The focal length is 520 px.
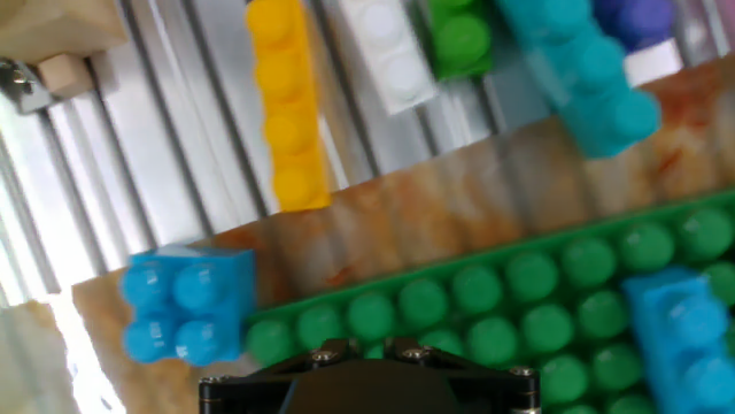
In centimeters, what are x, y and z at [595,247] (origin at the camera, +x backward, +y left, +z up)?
(-28.8, -12.4, -1.8)

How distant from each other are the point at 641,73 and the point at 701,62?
3.6 centimetres

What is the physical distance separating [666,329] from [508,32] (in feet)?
0.626

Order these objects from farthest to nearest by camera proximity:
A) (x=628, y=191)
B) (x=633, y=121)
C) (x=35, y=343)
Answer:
(x=35, y=343), (x=628, y=191), (x=633, y=121)

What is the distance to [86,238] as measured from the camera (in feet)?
1.175

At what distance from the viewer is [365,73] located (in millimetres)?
333

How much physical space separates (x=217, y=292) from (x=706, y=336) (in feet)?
0.828

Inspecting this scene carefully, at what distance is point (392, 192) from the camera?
33.6cm

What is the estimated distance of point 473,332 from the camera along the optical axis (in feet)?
0.992

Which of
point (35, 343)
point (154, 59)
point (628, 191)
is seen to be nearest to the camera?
point (628, 191)

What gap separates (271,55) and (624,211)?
23.4cm

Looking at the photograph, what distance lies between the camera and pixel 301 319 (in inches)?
12.06

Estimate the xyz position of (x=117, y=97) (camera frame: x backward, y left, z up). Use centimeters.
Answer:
(-34.9, 17.0, 7.8)

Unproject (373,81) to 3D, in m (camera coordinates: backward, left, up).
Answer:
(-0.333, -0.001, 0.086)

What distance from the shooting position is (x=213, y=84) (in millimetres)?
342

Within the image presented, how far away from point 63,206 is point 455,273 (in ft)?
0.882

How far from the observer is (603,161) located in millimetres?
322

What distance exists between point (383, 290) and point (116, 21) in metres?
0.244

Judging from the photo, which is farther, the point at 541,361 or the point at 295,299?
the point at 295,299

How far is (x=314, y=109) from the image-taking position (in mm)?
319

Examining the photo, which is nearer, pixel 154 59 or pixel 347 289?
pixel 347 289

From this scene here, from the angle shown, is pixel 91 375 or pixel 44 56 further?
pixel 91 375

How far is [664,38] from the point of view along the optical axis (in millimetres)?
288
